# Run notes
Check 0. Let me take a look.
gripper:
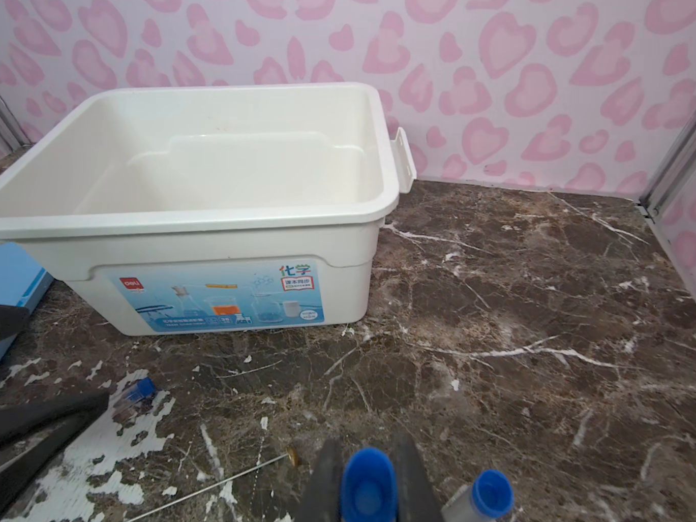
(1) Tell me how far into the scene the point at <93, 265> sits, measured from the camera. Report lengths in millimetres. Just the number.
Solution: 292
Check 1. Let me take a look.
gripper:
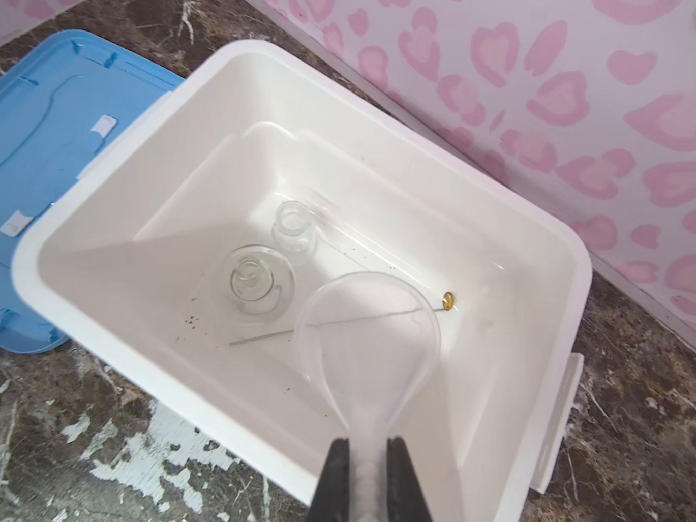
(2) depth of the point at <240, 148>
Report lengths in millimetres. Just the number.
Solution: 324
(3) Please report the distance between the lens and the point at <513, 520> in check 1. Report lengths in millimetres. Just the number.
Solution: 186
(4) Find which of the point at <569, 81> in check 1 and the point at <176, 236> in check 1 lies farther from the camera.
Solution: point at <569, 81> in check 1
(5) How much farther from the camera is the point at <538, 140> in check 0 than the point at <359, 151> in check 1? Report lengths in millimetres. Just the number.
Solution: 230
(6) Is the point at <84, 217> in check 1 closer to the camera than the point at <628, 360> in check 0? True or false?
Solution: true
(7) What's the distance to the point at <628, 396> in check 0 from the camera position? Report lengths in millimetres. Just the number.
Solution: 323
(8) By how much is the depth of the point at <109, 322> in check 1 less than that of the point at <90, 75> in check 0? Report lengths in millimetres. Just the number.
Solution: 397
